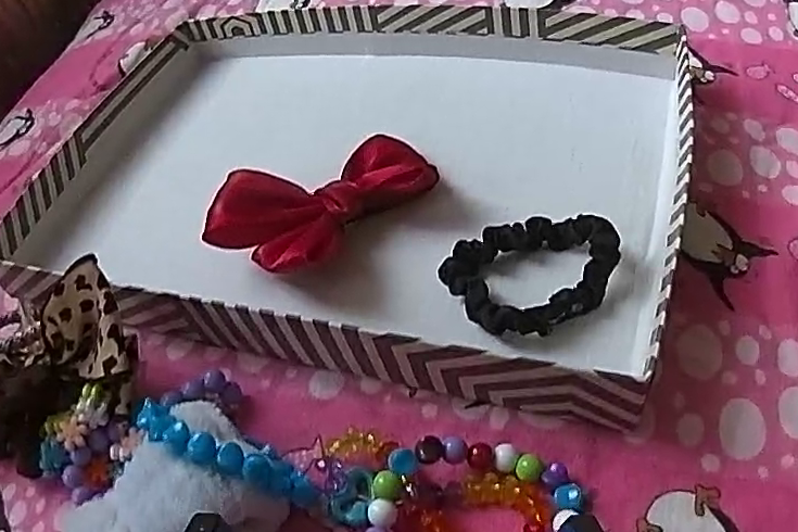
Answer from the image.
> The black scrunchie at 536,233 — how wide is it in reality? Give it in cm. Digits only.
6.9
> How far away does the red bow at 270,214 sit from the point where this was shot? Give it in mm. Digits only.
290
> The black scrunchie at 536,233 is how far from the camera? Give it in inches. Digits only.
10.7
